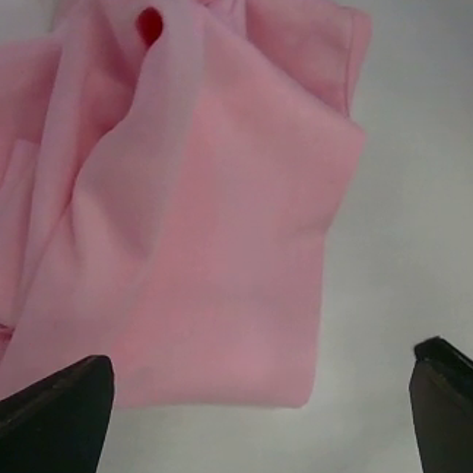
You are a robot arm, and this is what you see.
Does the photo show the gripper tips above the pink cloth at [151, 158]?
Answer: no
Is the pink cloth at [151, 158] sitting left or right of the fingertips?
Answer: left
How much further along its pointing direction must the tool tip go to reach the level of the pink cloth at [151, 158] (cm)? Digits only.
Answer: 7
